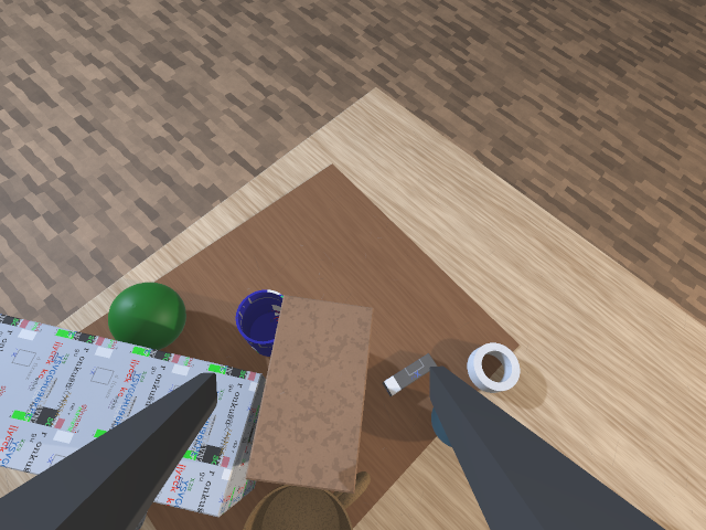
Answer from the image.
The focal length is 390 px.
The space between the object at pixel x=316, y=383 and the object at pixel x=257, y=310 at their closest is 0.7 inches.
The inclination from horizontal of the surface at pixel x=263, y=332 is 0°.
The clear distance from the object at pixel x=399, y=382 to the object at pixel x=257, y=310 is 4.0 inches.
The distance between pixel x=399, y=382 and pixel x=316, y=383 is 8.5 inches.
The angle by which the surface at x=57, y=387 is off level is 0°.
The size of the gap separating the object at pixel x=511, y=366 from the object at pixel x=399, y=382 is 1.4 inches.
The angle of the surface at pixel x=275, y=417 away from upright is 90°.
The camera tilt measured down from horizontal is 65°.
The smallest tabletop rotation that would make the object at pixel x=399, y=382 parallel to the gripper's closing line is 30°.
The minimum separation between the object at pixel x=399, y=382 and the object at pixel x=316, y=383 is 1.5 inches.
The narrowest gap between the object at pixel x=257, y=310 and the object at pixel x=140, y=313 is 2.2 inches.
